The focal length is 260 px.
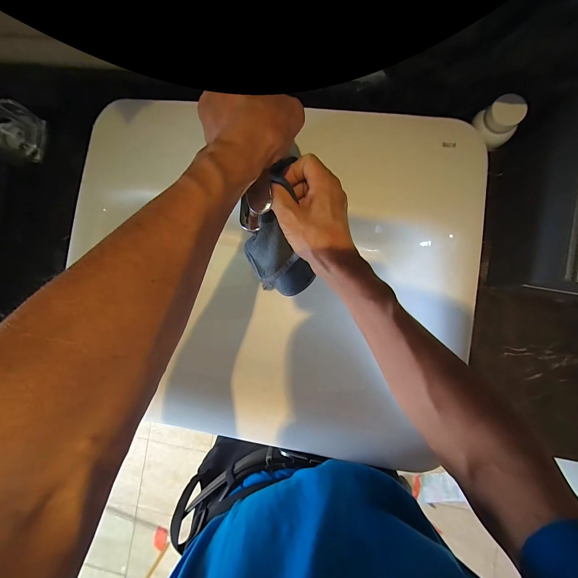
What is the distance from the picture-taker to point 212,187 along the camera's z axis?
0.165 m

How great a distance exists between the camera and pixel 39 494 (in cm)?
9.2

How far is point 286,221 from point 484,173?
0.262 meters

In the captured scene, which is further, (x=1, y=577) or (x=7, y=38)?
(x=7, y=38)

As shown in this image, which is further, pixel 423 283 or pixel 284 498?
pixel 423 283

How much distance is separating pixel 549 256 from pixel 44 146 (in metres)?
0.799

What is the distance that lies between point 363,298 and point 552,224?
0.253m

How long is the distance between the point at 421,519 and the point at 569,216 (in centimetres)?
35.3

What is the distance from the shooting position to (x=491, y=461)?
206 millimetres

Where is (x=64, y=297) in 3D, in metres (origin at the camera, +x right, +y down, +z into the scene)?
(-0.094, 0.004, 0.110)

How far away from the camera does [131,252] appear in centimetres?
13.1

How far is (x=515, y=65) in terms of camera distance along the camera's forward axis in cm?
25.5

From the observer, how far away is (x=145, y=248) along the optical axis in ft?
0.443

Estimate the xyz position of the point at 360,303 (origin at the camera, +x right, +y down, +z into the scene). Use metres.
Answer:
(0.066, 0.014, 0.243)

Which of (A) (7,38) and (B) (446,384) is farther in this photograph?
(A) (7,38)

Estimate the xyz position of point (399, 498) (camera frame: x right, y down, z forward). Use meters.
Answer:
(0.115, 0.219, 0.275)

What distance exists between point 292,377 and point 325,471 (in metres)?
0.136

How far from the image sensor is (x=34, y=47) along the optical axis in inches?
16.54

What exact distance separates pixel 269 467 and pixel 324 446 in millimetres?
73

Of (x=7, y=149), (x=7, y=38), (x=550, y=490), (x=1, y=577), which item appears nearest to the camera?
(x=1, y=577)

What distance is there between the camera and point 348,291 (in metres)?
0.242

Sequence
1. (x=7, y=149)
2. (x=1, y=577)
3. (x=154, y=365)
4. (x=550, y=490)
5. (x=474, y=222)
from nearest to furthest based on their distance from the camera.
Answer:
(x=1, y=577) → (x=154, y=365) → (x=550, y=490) → (x=474, y=222) → (x=7, y=149)

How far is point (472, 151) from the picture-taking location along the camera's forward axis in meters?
0.325
